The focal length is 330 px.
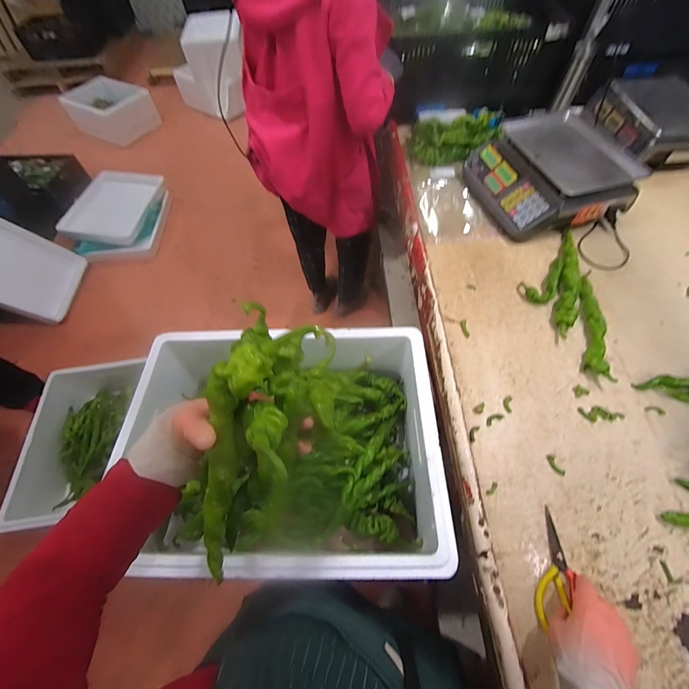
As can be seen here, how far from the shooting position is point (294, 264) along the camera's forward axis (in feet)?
6.890

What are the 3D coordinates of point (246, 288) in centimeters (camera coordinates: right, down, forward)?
(-61.5, -35.3, 204.6)

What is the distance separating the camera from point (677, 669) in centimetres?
45.4

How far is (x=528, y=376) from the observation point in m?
0.692

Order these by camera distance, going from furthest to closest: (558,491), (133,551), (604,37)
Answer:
1. (604,37)
2. (558,491)
3. (133,551)

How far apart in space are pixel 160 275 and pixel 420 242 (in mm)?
1795

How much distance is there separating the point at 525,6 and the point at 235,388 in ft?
6.075

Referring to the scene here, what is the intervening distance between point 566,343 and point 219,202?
2510mm

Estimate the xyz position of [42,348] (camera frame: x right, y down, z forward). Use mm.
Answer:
(-1556, 18, 1678)

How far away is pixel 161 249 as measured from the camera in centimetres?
214.4

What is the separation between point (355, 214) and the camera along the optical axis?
46.42 inches

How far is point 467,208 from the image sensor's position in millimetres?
973

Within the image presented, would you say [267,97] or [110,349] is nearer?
[267,97]

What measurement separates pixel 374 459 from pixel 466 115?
3.650 feet

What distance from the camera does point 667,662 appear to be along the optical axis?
1.498 feet

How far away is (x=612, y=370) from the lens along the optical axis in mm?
694

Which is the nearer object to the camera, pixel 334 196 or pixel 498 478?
pixel 498 478

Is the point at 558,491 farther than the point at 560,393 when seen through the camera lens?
No

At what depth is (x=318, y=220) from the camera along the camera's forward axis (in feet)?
3.728

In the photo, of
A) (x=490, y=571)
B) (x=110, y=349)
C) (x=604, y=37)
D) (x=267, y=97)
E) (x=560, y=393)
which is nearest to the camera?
(x=490, y=571)

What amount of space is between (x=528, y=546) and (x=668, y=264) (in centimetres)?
83.5

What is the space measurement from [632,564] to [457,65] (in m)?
1.432

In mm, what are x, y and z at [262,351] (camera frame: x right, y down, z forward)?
(-70, 6, 279)
